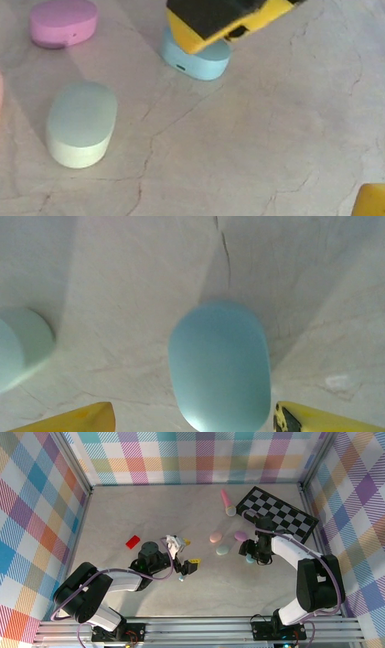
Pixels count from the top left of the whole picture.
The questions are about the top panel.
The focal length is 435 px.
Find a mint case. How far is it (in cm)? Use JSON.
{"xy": [82, 123], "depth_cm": 26.1}
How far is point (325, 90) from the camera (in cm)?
36.9
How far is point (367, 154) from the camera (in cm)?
31.4
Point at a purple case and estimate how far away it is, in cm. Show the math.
Location: (64, 22)
Edge pixels: (30, 22), (97, 22)
Span in pixels = 97 - 30 = 67 px
Actual span ≈ 5.6 cm
Depth = focal length * actual span / span in pixels = 435 * 5.6 / 67 = 36.4 cm
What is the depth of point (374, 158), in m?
0.31
